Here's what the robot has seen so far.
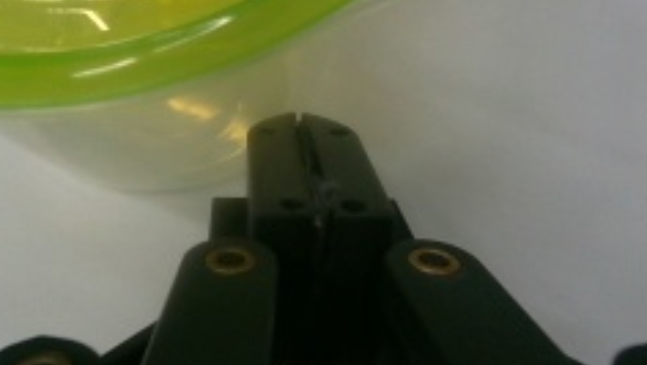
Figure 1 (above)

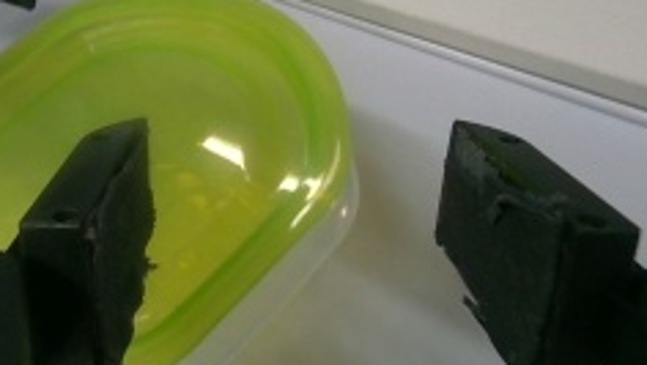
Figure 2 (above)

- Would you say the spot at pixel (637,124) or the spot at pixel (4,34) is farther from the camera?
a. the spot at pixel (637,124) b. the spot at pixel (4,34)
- b. the spot at pixel (4,34)
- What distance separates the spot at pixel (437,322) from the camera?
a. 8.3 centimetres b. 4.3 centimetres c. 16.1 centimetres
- c. 16.1 centimetres
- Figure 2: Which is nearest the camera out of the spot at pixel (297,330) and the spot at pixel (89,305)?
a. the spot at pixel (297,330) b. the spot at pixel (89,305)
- b. the spot at pixel (89,305)
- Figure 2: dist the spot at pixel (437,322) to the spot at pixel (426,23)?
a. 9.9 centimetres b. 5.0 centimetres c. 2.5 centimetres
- a. 9.9 centimetres
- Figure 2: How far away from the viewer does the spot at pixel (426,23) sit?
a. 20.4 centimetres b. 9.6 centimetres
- a. 20.4 centimetres
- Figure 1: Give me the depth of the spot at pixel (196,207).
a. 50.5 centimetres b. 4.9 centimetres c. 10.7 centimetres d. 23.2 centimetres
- c. 10.7 centimetres
